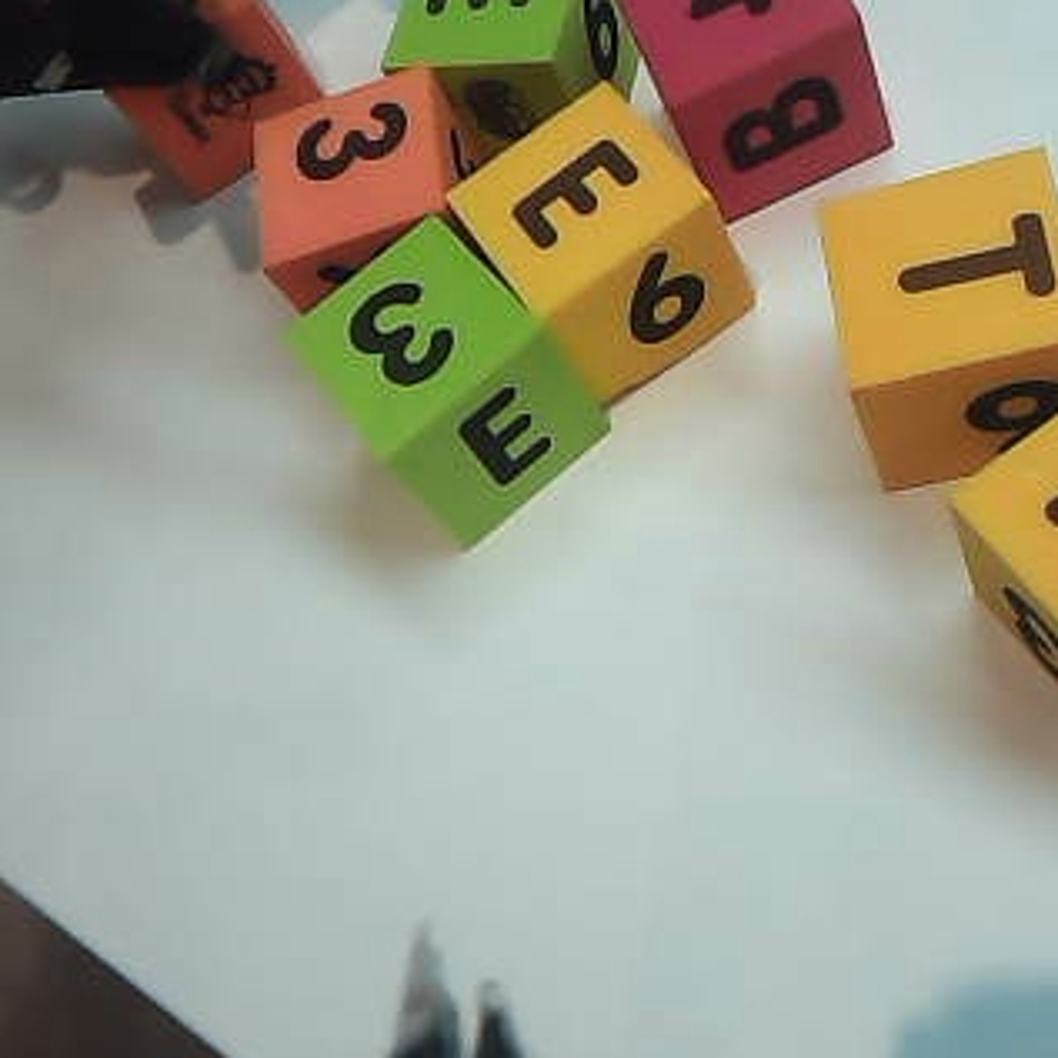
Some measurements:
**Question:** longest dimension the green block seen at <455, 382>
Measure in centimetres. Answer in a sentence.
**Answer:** The true length of the green block seen at <455, 382>, not its pixel size, is 7.0 centimetres.

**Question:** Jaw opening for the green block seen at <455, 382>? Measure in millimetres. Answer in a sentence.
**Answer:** A gripper closing on the green block seen at <455, 382> needs an opening of about 47 millimetres.

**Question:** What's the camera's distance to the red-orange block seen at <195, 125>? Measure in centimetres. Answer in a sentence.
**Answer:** The red-orange block seen at <195, 125> has a depth from the camera of 45.6 centimetres.

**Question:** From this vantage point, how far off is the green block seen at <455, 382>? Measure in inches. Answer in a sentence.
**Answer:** The green block seen at <455, 382> appears at a camera distance of 13.8 inches.

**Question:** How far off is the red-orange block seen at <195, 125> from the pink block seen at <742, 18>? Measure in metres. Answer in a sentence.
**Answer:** The direct distance between the pink block seen at <742, 18> and the red-orange block seen at <195, 125> works out to 0.177 metres.

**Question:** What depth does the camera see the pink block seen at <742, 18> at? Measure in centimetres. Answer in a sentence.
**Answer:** From where the picture was taken, the pink block seen at <742, 18> is about 37.4 centimetres away.

